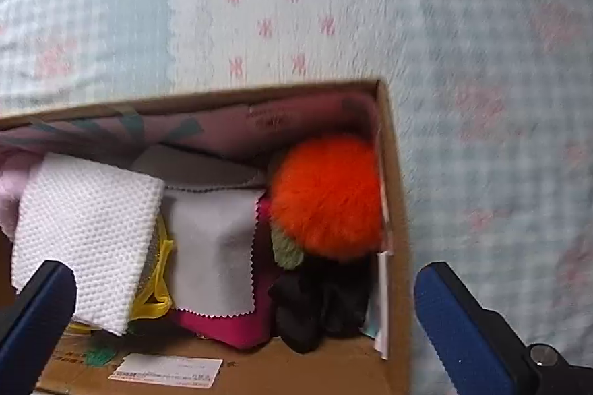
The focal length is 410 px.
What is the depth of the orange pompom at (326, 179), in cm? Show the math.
Real size: about 6.5 cm
Opposite edges: (326, 136), (326, 256)
Size in pixels = 256 - 136 = 120 px
Distance from the camera = focal length * real size / size in pixels = 410 * 6.5 / 120 = 22.2 cm
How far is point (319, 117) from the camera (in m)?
0.227
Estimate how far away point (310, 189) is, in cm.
21.5
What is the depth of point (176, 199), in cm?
25.9
